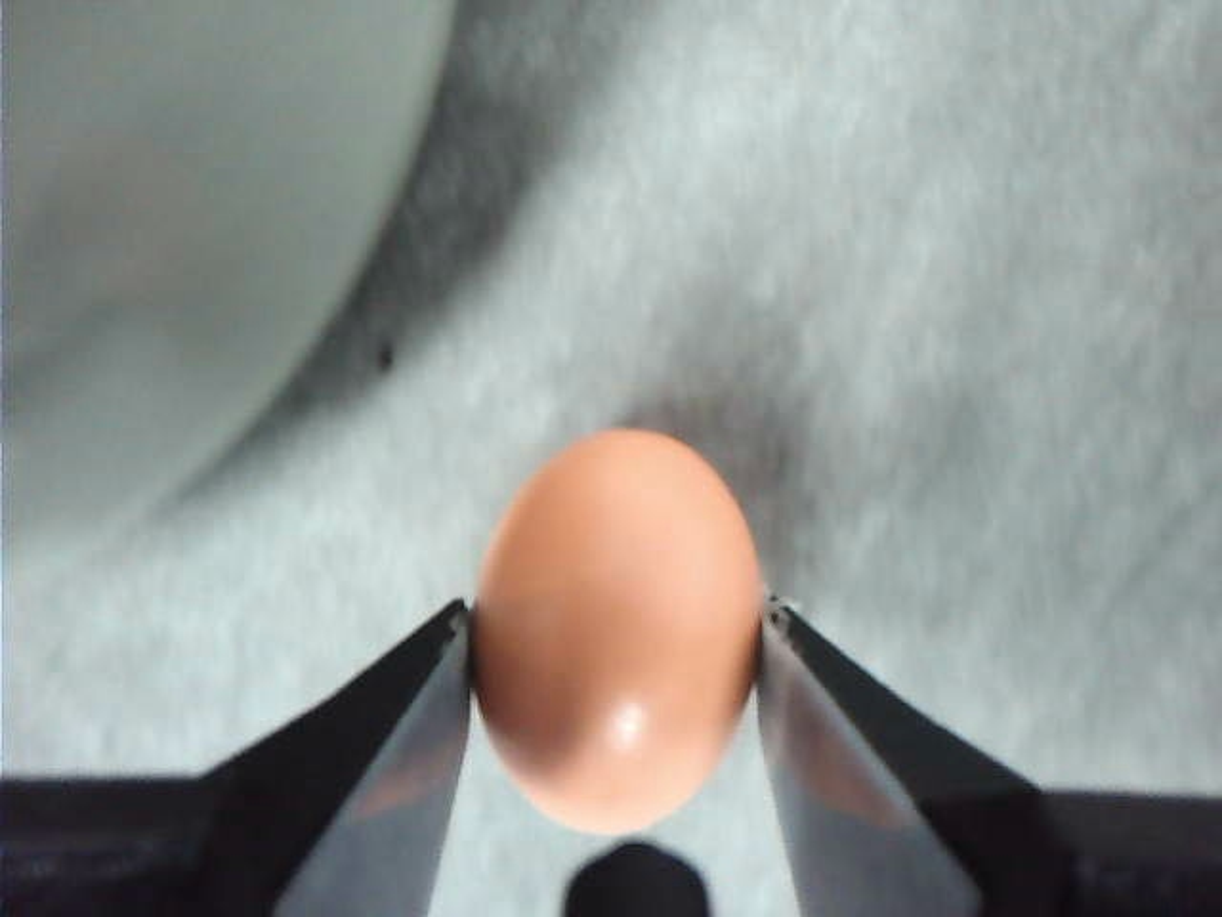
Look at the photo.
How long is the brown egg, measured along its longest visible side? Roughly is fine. 0.06 m
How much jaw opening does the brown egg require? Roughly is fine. 0.04 m
